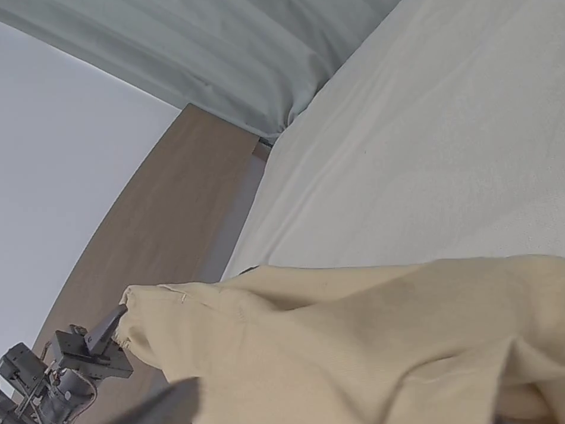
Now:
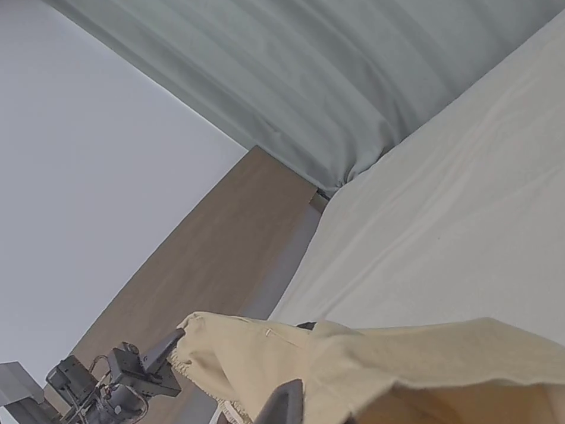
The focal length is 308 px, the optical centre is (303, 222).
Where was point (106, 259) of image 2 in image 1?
[51, 247]
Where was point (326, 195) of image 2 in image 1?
[268, 142]
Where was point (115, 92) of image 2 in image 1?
[36, 76]
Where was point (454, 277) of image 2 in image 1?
[380, 186]
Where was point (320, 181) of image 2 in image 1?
[261, 129]
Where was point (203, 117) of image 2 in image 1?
[130, 84]
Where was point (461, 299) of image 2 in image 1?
[389, 206]
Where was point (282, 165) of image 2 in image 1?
[219, 119]
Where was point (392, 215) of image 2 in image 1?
[325, 143]
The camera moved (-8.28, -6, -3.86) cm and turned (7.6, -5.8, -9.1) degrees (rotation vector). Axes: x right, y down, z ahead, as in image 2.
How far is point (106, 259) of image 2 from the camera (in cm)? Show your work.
Match in image 1: (51, 247)
Lens distortion: too large to triangulate
Depth ≈ 102.5 cm
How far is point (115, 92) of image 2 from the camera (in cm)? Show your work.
Match in image 1: (36, 76)
Lens distortion: too large to triangulate
Depth ≈ 135.7 cm
